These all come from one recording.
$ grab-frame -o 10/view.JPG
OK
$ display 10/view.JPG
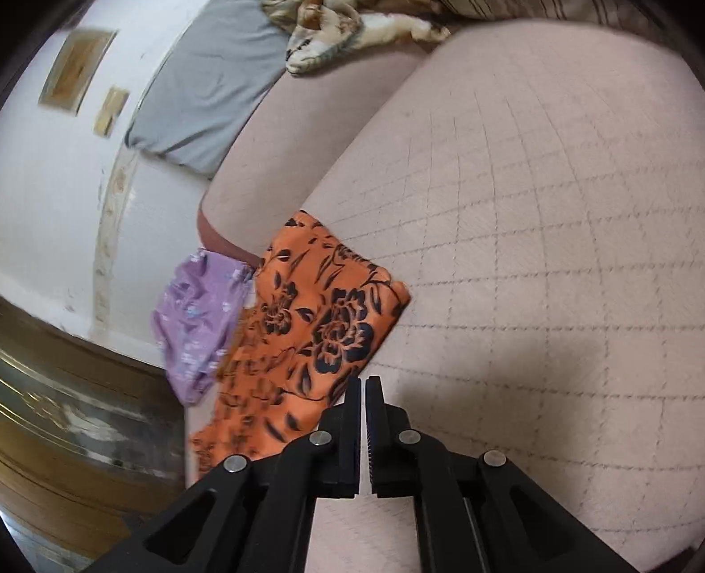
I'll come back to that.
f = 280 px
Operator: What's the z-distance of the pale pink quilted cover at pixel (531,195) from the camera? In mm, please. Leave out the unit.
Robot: 169
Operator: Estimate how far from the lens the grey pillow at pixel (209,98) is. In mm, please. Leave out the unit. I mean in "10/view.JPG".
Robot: 515
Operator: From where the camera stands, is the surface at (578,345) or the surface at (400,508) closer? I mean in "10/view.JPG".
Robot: surface at (578,345)
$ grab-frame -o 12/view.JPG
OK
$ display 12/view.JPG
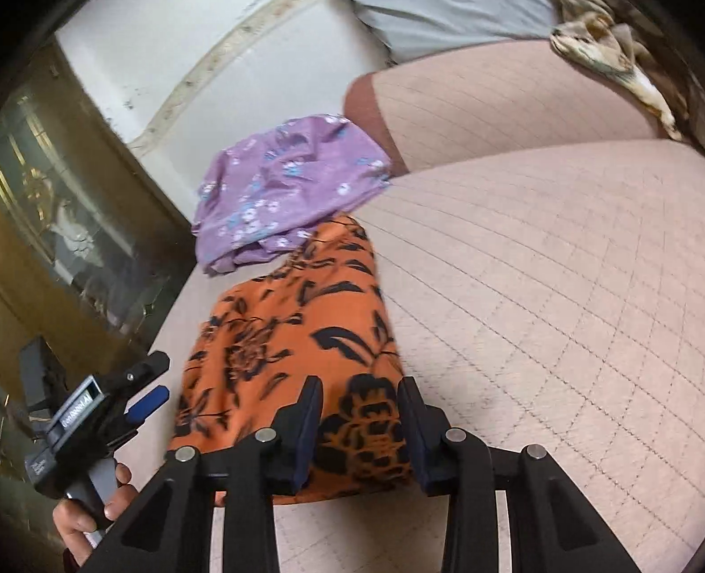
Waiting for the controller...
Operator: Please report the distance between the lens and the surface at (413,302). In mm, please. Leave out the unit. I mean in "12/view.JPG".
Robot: 259
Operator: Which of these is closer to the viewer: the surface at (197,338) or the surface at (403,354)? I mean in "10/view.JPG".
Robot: surface at (403,354)
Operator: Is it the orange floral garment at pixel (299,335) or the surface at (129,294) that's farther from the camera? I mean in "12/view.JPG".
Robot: surface at (129,294)
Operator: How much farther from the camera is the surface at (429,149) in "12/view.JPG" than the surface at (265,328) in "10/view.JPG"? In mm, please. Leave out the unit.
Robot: 98
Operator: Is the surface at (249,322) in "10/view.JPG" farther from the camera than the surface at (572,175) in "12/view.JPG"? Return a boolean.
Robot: true
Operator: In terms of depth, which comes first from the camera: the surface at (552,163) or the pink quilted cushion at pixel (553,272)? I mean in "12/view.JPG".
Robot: pink quilted cushion at pixel (553,272)
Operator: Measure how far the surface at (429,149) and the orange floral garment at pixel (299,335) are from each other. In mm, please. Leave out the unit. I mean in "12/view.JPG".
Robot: 439
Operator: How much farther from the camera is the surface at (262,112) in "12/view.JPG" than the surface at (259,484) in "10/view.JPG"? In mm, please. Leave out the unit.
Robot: 668
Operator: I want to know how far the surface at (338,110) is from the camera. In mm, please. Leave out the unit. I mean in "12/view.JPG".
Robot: 696
